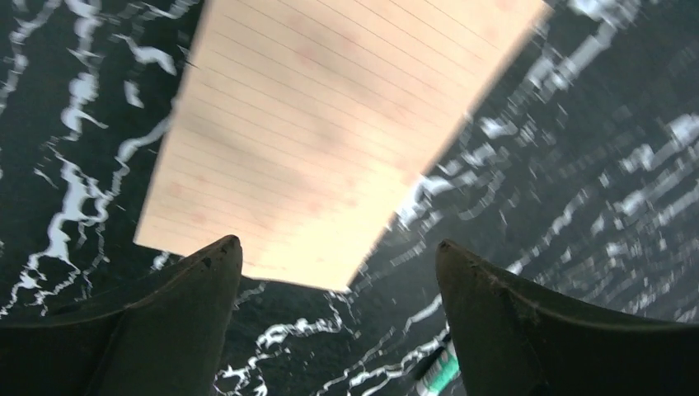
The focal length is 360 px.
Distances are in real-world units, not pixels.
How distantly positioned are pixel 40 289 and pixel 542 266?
35.5 cm

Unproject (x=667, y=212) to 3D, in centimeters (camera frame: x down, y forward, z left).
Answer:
(0.9, 28.9, -26.7)

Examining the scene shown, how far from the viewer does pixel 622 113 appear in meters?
0.23

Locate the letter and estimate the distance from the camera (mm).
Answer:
(330, 124), 191 mm

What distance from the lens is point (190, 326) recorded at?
0.10 m

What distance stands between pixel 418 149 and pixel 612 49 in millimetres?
125

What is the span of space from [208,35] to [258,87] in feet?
0.10

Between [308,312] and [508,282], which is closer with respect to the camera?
[508,282]

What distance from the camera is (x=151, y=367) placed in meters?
0.08

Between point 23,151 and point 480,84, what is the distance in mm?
233

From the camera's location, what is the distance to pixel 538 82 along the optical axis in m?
0.20

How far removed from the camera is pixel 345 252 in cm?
24.0

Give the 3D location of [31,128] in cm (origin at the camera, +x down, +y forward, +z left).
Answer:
(-3.4, 16.3, 14.4)

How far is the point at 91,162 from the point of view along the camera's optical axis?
0.577 feet

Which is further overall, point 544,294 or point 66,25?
point 66,25

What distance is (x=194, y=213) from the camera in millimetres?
202

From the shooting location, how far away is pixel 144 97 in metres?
0.17

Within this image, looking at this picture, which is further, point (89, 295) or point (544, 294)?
point (89, 295)
